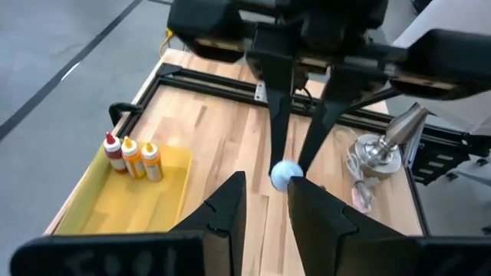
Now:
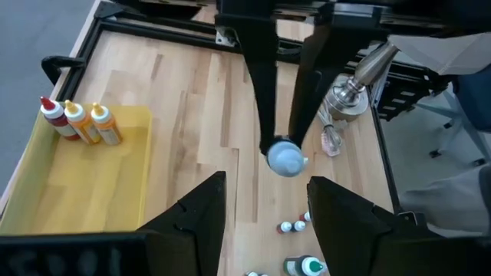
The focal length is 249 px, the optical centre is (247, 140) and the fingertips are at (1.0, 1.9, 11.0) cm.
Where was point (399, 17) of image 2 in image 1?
[402, 73]
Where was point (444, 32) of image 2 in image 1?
[455, 93]
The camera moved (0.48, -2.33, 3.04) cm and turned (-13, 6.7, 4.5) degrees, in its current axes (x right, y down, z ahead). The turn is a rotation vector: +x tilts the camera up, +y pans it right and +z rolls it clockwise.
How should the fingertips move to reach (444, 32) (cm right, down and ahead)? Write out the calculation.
In image 1: (455, 93)
Lens distortion: small
Corrected for the turn = (455, 93) rotated by (13, -6.7, -4.5) degrees = (417, 22)
Disparity in x = 417 − 444 = -27 px
Pixels from centre = 417 − 247 = 170 px
Depth = (focal length × move right − pixels from centre × move ahead) ÷ disparity = (249 × 0.48 − 170 × 3.04) ÷ (-27) = (119.52 − 516.8) ÷ (-27) = -397.28 ÷ (-27) = 14.7 cm
Right of the camera ≈ 11.8 cm
Down from the camera ≈ -6.5 cm
Offset = (right, down, depth) − fingertips = (11.8, -6.5, 14.7) − (1.0, 1.9, 11.0) = (10.8, -8.4, 3.7) cm
Between the fingers? no
